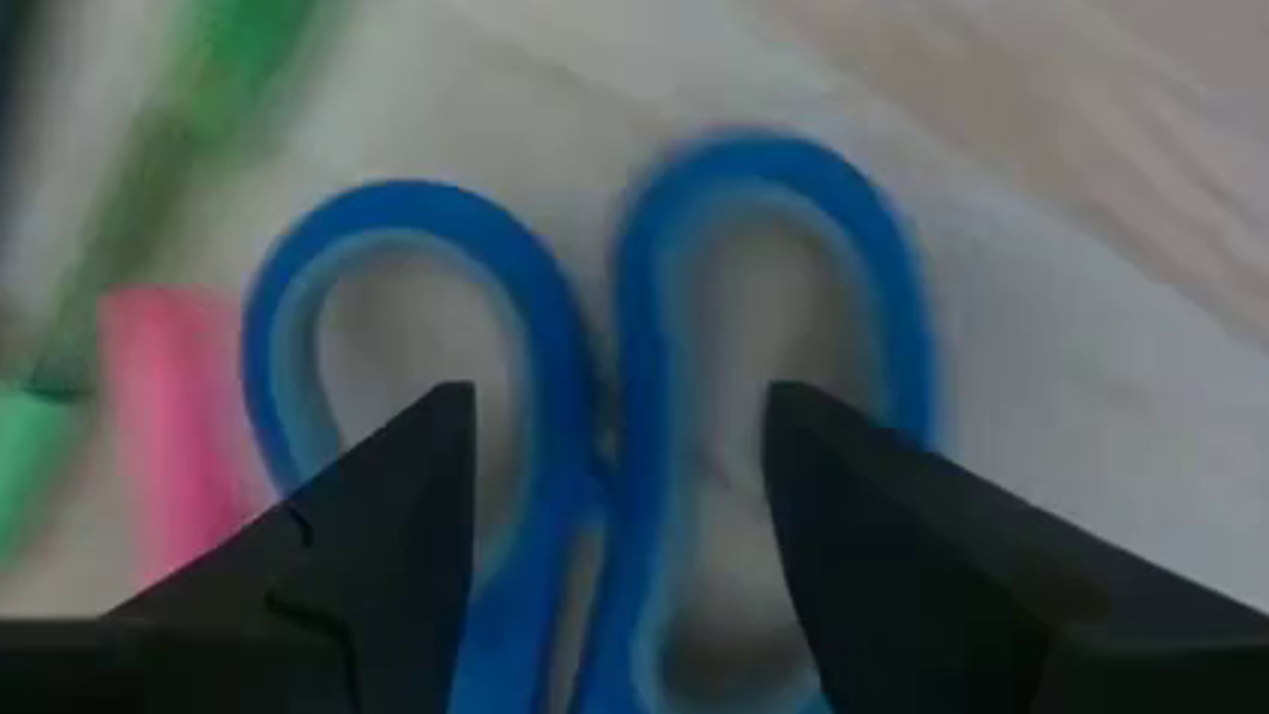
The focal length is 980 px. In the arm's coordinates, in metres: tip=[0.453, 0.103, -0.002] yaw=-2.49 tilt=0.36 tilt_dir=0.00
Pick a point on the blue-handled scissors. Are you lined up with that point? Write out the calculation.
Blue-handled scissors: at (592, 462)
Going straight down, the gripper lands at: (627, 419)
Gap right in the image ≈ -0.003 m
Gap up in the image ≈ -0.006 m
Image right, in the arm's axes = (cos(yaw), sin(yaw)) = (cos(-2.49), sin(-2.49)) = (-0.795, -0.606)
Image up, in the arm's axes = (-sin(yaw), cos(yaw)) = (0.606, -0.795)
Move = gap right × image right + gap up × image up = -0.003 × (-0.795, -0.606) + (-0.006) × (0.606, -0.795) = (-0.001, 0.007) m
Target = tip + move = (0.453, 0.103) + (-0.001, 0.007) = (0.452, 0.110) m
Length of the move = √((-0.001)² + 0.007²) = 0.007 m
Lined up (within 0.02 m)? 0.007 < 0.02, so yes
